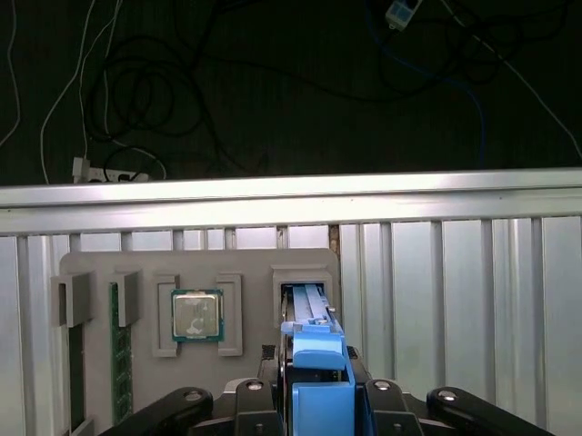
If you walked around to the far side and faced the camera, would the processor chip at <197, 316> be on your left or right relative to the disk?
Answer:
right
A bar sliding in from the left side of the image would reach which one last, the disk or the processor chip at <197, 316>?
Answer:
the disk
